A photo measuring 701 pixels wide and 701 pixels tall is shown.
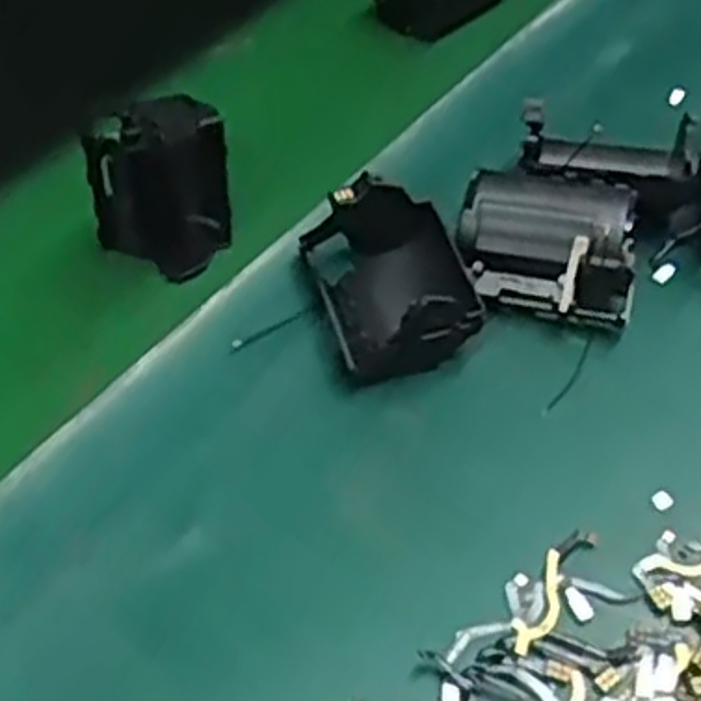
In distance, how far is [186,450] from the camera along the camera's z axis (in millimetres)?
388

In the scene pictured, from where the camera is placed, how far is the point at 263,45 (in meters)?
0.565

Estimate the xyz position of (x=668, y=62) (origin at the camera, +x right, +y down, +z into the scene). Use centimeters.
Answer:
(17.2, -15.6, 59.3)

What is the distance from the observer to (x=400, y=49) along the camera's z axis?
0.574 m

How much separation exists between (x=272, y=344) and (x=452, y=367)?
69mm

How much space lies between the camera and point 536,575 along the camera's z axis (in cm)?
36.0

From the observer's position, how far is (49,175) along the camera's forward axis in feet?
1.578

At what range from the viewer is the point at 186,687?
1.110ft

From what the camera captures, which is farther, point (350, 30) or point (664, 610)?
point (350, 30)

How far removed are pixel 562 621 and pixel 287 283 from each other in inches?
6.52

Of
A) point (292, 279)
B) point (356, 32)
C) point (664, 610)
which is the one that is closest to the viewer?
point (664, 610)

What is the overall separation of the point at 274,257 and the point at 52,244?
0.339 feet

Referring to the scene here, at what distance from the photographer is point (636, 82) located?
0.544 meters

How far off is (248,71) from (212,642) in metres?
0.318

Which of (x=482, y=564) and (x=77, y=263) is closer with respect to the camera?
(x=482, y=564)

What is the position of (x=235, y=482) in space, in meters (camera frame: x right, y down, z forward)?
(-0.040, 0.046, 0.385)

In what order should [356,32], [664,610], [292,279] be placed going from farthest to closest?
[356,32]
[292,279]
[664,610]

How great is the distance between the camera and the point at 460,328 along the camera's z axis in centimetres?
40.7

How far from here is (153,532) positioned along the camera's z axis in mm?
370

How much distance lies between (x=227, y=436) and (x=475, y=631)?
4.38 inches

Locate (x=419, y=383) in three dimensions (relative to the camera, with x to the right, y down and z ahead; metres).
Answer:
(0.026, 0.012, 0.414)

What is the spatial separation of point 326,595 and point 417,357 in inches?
3.67

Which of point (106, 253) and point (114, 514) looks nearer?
point (114, 514)
